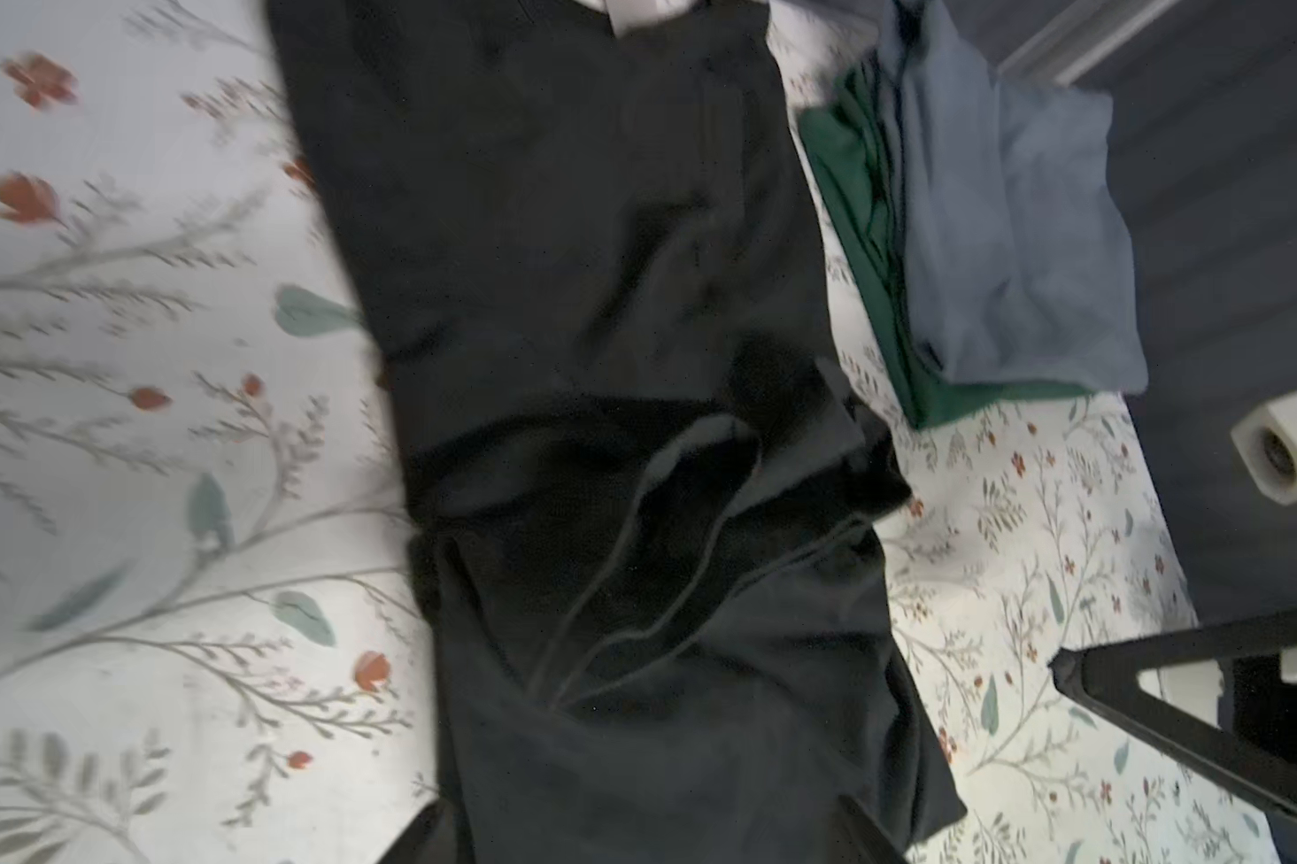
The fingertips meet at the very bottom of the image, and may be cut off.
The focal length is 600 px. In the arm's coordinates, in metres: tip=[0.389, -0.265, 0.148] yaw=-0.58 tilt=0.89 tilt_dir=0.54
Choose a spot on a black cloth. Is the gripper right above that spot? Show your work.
Black cloth: at (651, 474)
Spot straight below the gripper: (454, 769)
Error right in the image ≈ 0.045 m
Error up in the image ≈ 0.086 m
Image right, in the arm's axes = (cos(yaw), sin(yaw)) = (cos(-0.58), sin(-0.58)) = (0.836, -0.548)
Image up, in the arm's axes = (-sin(yaw), cos(yaw)) = (0.548, 0.836)
Move = error right · image right + error up · image up = 0.045 · (0.836, -0.548) + 0.086 · (0.548, 0.836) = (0.085, 0.047) m
Goal = tip + move = (0.389, -0.265) + (0.085, 0.047) = (0.474, -0.218) m
Distance to move = √(0.085² + 0.047²) = 0.097 m
Lined up (within 0.02 m)? 0.097 ≥ 0.02, so no
